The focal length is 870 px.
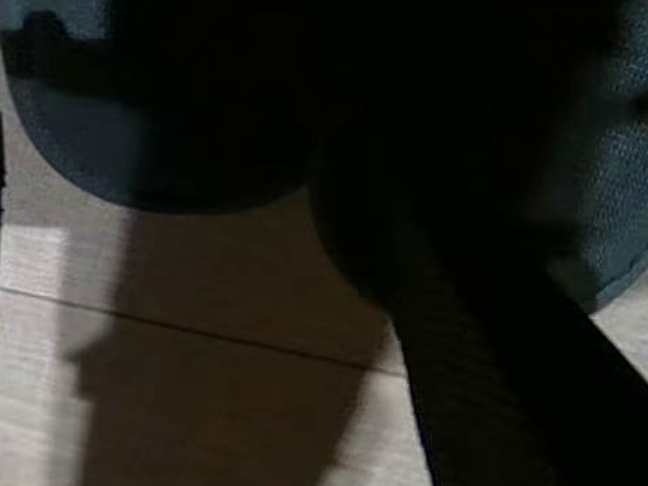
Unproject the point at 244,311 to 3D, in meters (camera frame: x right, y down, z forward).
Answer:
(-0.022, 0.018, 0.235)

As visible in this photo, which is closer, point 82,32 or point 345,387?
point 82,32

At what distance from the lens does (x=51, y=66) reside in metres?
0.175

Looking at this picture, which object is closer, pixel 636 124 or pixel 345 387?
pixel 636 124

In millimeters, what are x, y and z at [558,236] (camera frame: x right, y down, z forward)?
(47, -2, 195)

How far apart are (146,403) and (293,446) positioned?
0.046 metres

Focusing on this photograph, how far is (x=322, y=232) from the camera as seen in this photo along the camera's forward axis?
0.209 meters

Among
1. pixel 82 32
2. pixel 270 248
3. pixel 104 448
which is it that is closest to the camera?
pixel 82 32

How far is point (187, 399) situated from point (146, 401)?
0.040 feet

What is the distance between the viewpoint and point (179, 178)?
0.194m

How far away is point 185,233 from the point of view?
0.709ft

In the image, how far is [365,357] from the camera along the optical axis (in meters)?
0.247

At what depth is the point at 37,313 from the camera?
0.226 metres

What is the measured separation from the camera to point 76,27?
0.170 meters

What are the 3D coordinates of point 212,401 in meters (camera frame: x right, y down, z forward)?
(-0.033, 0.046, 0.255)

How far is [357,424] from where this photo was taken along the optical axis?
0.264 m

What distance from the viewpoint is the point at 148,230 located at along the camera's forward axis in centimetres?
21.4

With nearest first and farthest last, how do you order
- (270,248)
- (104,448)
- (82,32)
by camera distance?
(82,32), (270,248), (104,448)

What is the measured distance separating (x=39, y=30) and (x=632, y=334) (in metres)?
0.169

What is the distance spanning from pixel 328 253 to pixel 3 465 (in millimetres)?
131

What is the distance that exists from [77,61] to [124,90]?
1.2cm
